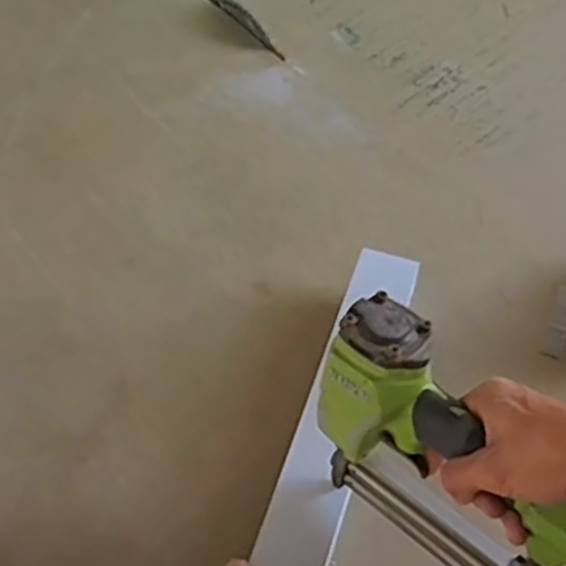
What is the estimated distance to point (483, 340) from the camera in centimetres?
70.8

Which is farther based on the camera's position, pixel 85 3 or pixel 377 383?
pixel 85 3

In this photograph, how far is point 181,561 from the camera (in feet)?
2.07

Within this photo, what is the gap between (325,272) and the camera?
0.74 metres

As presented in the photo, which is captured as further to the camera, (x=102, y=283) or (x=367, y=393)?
(x=102, y=283)

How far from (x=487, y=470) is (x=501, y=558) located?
4.31 inches

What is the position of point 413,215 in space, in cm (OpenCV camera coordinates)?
(13.3, -6.9, 78.6)

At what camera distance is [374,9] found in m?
0.94

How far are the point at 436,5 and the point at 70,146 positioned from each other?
0.47m

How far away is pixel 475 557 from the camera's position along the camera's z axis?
51.6 cm

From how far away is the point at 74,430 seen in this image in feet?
2.21

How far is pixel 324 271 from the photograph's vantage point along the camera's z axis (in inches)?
29.21

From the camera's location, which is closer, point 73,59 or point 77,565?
point 77,565

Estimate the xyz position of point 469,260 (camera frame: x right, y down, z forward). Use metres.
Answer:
(0.183, -0.022, 0.758)

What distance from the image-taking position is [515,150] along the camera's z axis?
2.713 ft

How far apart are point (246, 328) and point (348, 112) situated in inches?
11.50

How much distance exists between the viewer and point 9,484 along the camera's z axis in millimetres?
642

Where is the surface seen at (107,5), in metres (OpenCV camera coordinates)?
(-0.211, -0.334, 0.947)

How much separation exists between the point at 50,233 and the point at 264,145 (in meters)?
0.24

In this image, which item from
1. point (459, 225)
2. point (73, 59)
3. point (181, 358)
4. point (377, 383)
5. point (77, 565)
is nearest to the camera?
point (377, 383)

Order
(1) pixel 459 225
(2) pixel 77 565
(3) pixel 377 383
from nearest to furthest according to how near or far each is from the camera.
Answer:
(3) pixel 377 383, (2) pixel 77 565, (1) pixel 459 225

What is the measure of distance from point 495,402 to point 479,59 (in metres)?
0.56
